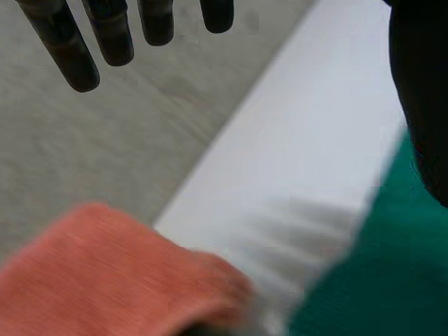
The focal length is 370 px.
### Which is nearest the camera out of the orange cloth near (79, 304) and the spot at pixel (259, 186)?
the orange cloth near (79, 304)

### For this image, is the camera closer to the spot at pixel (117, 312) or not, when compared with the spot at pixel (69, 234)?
yep

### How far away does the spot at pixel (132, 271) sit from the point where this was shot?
~20.1 centimetres

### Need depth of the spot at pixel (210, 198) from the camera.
~47.5 centimetres

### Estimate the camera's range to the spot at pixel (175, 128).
~59.8 centimetres

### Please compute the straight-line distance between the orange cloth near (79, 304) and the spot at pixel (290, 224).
~17.0 centimetres

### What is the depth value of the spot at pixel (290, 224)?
~30.3 centimetres

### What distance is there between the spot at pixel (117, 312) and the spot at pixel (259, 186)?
~22.1 centimetres

